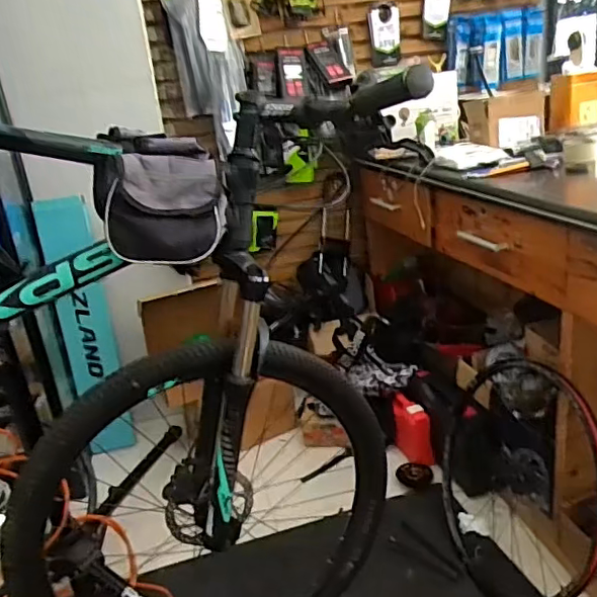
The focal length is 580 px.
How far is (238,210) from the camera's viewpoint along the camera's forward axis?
34.77 inches

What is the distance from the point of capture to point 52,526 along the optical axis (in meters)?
1.196

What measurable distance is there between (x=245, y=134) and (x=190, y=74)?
53.25 inches

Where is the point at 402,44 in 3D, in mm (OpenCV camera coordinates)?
(398, -977, 2241)

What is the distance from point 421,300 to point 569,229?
108.3 cm

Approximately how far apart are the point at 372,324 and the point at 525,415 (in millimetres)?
763

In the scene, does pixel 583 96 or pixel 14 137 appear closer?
pixel 14 137

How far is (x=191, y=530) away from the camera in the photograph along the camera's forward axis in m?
1.040

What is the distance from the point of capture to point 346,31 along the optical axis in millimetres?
2241

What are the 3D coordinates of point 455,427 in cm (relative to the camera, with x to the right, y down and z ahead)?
(43.3, 35.5, 160.5)

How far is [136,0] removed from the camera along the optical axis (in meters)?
2.014

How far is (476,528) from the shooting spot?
4.901ft

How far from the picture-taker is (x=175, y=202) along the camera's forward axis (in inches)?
31.16

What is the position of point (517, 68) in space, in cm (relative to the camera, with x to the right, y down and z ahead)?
(86.2, -90.6, 229.6)

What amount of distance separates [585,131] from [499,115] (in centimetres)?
24.2

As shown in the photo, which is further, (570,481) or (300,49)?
(300,49)

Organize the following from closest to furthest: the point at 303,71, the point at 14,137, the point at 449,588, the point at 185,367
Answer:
1. the point at 14,137
2. the point at 185,367
3. the point at 449,588
4. the point at 303,71

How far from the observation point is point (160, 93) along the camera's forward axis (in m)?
2.167

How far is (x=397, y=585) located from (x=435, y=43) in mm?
1917

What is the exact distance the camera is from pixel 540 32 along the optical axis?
7.526 ft

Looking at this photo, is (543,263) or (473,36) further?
(473,36)

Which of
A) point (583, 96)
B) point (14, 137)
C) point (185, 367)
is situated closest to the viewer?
point (14, 137)

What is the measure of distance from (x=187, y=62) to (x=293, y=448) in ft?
4.633
